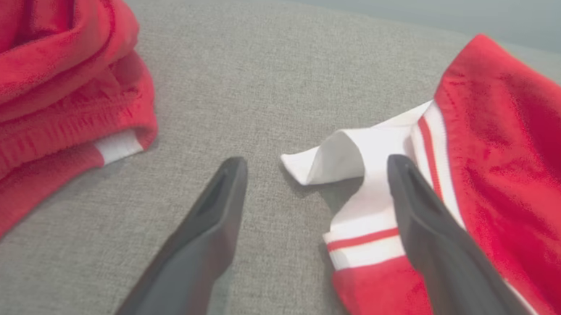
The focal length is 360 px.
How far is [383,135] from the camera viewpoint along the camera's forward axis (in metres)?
0.144

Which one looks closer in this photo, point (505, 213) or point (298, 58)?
point (505, 213)

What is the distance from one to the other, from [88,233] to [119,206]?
1.6cm

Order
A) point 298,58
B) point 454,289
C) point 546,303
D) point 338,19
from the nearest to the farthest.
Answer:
point 454,289 → point 546,303 → point 298,58 → point 338,19

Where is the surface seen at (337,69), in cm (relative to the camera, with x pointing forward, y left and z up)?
(24.7, -4.0, 6.2)

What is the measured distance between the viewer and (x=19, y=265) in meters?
0.148

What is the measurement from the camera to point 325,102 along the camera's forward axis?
22.0cm

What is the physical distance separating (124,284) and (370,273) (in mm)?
95

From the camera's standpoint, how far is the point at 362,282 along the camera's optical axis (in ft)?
0.458

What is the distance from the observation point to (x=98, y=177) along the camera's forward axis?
0.571 ft

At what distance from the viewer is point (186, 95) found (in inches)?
8.46

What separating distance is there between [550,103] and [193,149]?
16.2 cm

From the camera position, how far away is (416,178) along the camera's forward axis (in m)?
0.087

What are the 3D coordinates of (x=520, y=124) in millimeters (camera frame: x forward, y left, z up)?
(130, -95, 13)

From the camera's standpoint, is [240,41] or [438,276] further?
[240,41]

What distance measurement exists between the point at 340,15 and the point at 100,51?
220 mm

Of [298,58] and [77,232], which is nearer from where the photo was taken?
[77,232]

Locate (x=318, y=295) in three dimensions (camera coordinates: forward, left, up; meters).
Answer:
(0.145, -0.016, -0.056)

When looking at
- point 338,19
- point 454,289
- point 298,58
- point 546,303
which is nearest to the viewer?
point 454,289

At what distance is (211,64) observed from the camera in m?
0.237

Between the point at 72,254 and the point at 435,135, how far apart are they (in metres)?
0.153

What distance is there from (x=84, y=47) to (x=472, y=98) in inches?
5.64

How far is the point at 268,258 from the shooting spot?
0.505 ft
